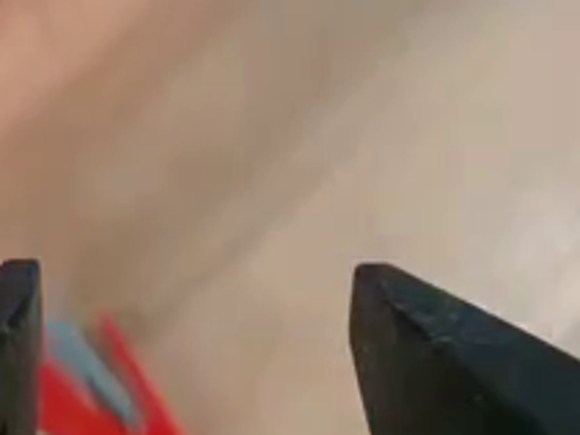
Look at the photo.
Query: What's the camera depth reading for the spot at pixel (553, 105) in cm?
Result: Roughly 21.6 cm
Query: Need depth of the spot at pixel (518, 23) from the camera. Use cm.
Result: Roughly 22.1 cm
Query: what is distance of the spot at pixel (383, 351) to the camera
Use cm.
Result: Roughly 10.0 cm
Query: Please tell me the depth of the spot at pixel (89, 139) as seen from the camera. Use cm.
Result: Roughly 20.5 cm
